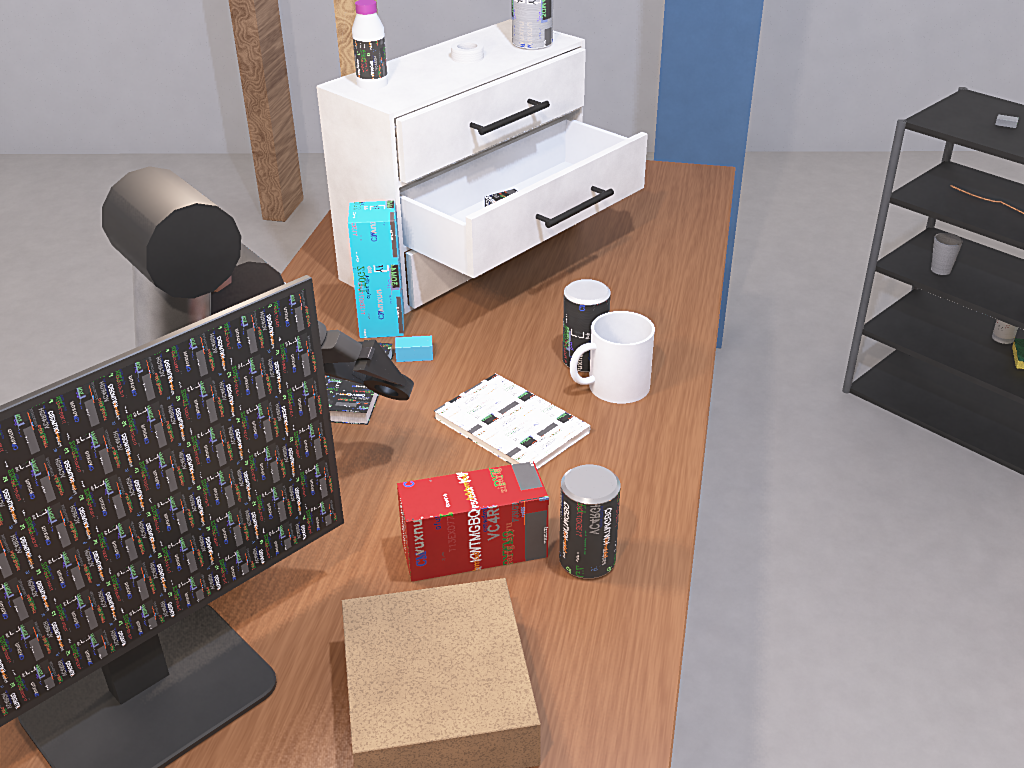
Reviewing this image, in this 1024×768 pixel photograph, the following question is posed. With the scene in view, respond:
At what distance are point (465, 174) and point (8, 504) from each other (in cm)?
99.3

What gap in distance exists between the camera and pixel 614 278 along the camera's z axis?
5.978 feet

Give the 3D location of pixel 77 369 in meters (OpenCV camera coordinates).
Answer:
(-1.275, -0.043, 3.232)

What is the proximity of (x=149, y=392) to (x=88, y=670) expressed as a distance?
29.3 centimetres

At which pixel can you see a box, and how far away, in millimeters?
(376,268), 1613 millimeters

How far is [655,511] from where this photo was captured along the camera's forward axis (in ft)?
4.457

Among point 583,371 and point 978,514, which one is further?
point 978,514

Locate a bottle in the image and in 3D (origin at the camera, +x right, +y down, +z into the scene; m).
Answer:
(369,46), at (-0.205, -0.486, 1.588)

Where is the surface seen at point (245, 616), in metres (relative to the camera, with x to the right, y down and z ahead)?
(-0.296, 0.258, 1.224)

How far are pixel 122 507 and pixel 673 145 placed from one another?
2237mm

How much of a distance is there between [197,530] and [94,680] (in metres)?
0.217

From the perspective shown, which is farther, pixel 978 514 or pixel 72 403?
pixel 978 514

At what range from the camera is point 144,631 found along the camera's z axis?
1.082 meters

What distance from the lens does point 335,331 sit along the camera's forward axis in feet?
4.147

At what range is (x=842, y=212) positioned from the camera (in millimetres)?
4007

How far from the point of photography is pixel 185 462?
40.50 inches

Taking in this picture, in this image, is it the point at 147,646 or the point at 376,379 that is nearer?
the point at 147,646

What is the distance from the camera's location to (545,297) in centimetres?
177.5

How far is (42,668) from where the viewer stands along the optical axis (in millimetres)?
1012
